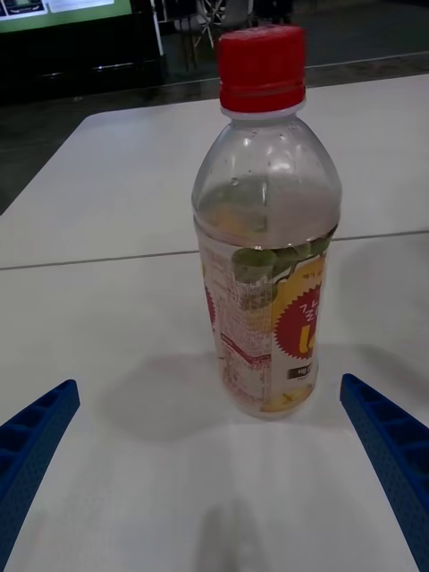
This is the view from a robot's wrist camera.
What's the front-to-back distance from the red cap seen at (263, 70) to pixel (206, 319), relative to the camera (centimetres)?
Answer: 19.1cm
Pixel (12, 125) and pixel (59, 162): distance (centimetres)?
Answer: 332.8cm
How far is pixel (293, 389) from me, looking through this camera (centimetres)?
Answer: 21.9cm
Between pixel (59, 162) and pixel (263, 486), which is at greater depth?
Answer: Pixel (59, 162)
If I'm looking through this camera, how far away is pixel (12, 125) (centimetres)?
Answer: 325.4cm
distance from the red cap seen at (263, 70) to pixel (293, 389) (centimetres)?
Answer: 17.3cm
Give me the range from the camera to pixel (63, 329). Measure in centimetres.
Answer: 31.9cm
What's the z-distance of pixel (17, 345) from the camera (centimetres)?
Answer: 31.1cm
